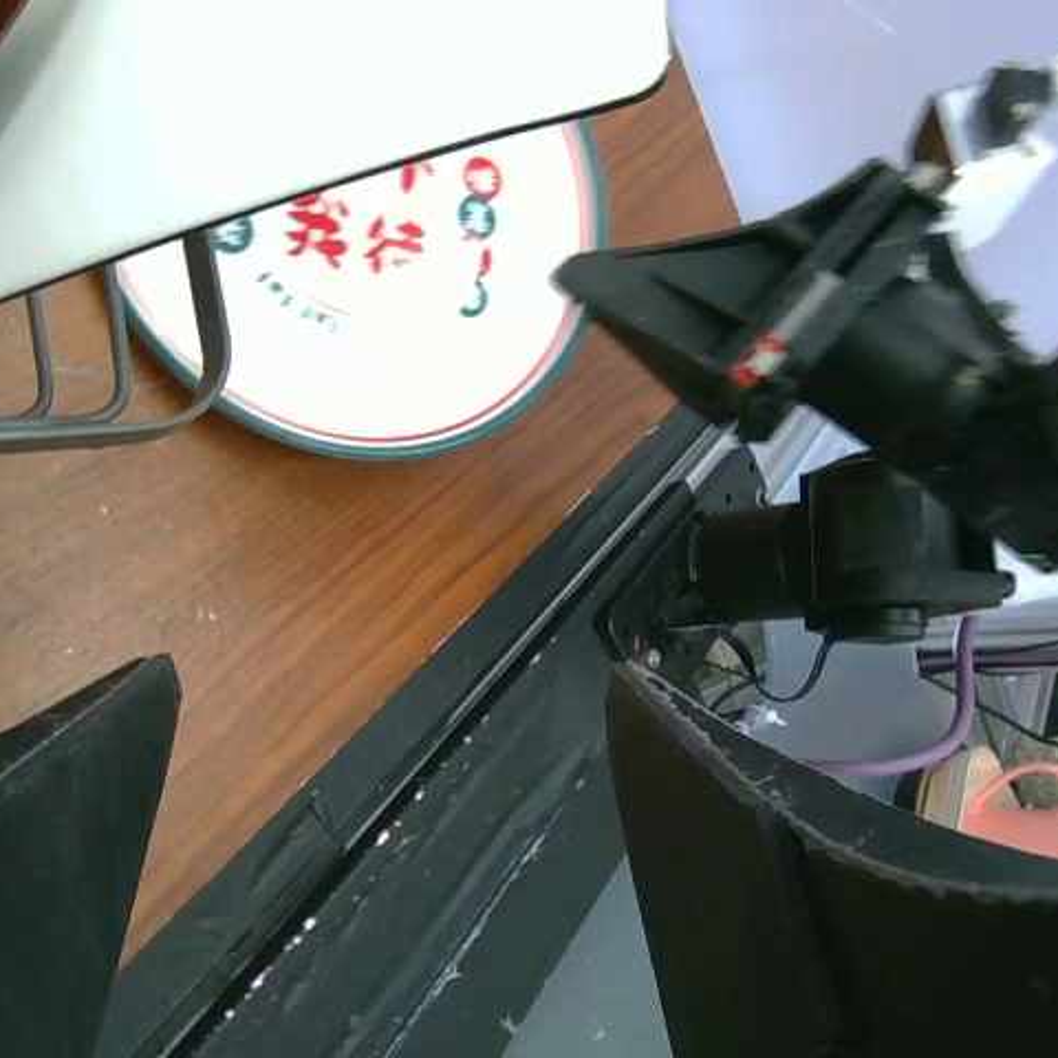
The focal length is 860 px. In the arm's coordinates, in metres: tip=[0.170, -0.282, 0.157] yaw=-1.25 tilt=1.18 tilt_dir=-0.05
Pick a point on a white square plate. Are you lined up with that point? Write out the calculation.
White square plate: pixel (267, 111)
Going straight down, the gripper lands at: (73, 689)
Gap right in the image ≈ -0.042 m, ignoring height (the point only appears right of the landing spot because of the viewpoint)
Gap up in the image ≈ 0.075 m
Image right, in the arm's axes = (cos(yaw), sin(yaw)) = (cos(-1.25), sin(-1.25)) = (0.315, -0.949)
Image up, in the arm's axes = (-sin(yaw), cos(yaw)) = (0.949, 0.315)
Move = gap right × image right + gap up × image up = -0.042 × (0.315, -0.949) + 0.075 × (0.949, 0.315) = (0.058, 0.063) m
Goal = tip + move = (0.170, -0.282) + (0.058, 0.063) = (0.228, -0.219) m
Distance to move = √(0.058² + 0.063²) = 0.086 m
Lined up (within 0.02 m)? 0.086 ≥ 0.02, so no
